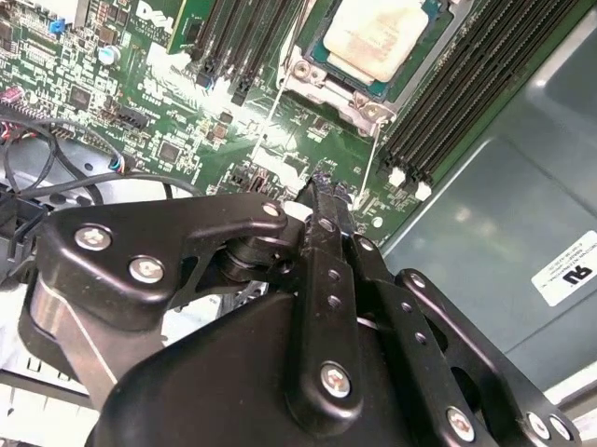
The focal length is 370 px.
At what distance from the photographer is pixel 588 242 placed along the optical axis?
140mm

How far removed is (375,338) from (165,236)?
0.176ft

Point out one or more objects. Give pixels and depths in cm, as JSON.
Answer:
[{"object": "thin bright locking lever", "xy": [371, 158], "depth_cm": 23.5}, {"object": "cpu cover", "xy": [347, 93], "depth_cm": 20.7}]

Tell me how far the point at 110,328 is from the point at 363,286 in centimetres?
6.5

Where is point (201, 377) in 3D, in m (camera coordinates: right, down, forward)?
(-0.015, 0.025, 0.058)

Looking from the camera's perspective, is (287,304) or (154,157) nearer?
(287,304)

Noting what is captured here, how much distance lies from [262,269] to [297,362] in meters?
0.05

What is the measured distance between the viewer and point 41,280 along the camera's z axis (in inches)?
2.66

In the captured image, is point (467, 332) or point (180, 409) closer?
point (180, 409)

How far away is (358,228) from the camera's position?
26.5 cm

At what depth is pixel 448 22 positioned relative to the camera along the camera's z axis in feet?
0.62

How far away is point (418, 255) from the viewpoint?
235 millimetres

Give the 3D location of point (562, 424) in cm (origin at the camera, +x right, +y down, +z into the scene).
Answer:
(6.1, 4.7, 8.4)

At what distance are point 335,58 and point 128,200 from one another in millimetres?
179

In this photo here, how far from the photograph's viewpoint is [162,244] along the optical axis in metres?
0.08

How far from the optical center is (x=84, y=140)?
9.16 inches

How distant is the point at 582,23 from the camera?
190mm

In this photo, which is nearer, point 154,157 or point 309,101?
point 309,101
